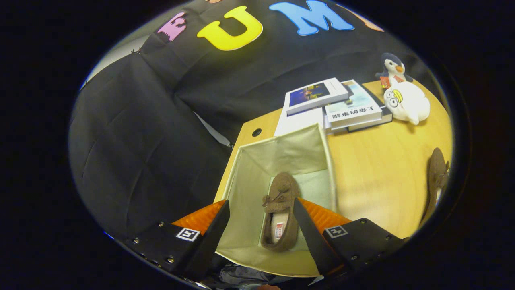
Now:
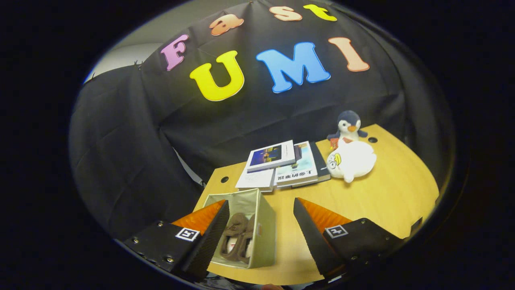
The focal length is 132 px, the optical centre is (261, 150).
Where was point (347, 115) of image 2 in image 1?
[389, 56]
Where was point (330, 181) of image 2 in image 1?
[392, 124]
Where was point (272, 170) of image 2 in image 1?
[320, 109]
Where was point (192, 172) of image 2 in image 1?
[217, 133]
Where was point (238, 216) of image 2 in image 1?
[284, 178]
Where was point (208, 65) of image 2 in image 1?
[216, 22]
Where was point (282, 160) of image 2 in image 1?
[332, 95]
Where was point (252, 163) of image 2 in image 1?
[291, 104]
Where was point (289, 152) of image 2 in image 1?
[337, 87]
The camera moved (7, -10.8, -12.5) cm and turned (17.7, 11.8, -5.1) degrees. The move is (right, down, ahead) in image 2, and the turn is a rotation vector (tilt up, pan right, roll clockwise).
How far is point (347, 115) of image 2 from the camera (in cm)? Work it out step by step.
In image 1: (389, 56)
Lens distortion: too large to triangulate
Depth by eye ≈ 44.0 cm
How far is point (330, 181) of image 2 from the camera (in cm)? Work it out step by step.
In image 1: (392, 124)
Lens distortion: too large to triangulate
Depth by eye ≈ 46.1 cm
